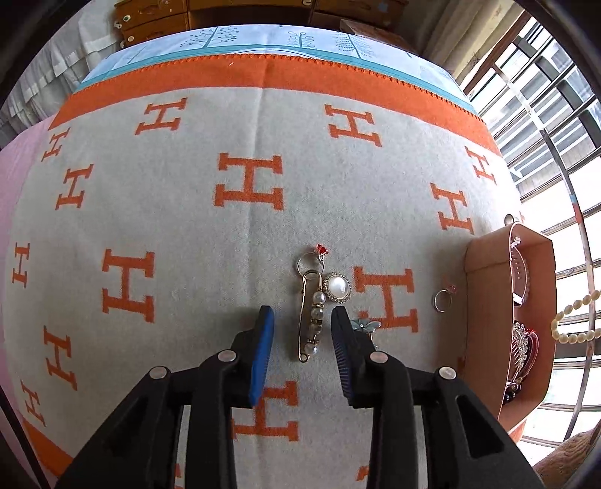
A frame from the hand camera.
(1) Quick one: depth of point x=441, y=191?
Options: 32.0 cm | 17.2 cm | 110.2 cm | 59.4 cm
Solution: 17.2 cm
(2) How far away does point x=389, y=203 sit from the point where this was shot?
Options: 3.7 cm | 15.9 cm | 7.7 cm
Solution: 15.9 cm
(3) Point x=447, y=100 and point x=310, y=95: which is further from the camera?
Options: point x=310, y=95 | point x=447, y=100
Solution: point x=447, y=100
